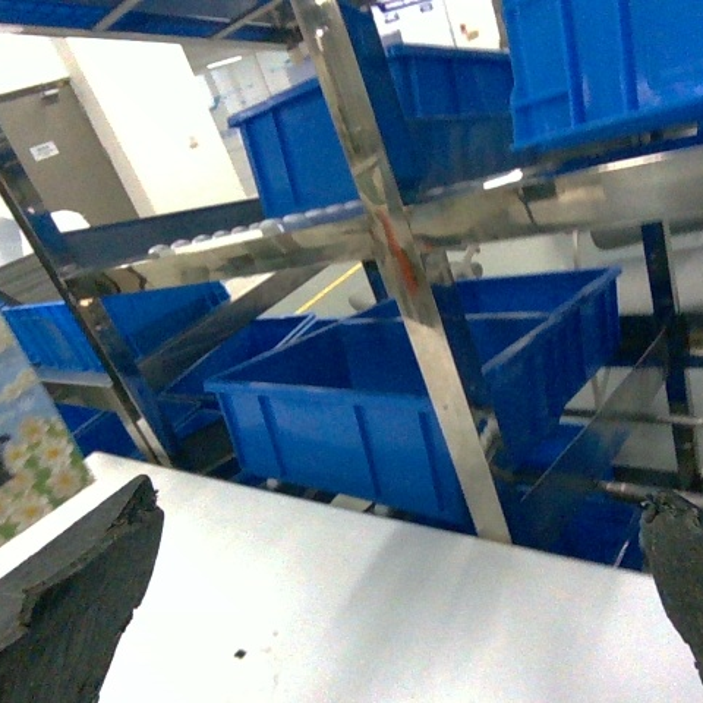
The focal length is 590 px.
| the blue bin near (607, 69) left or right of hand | Right |
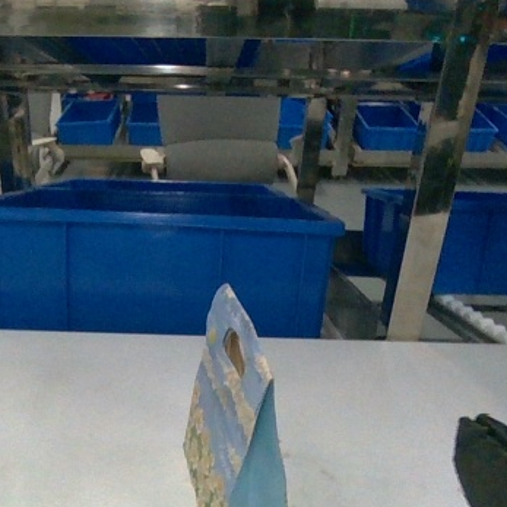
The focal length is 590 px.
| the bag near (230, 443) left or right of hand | Right |
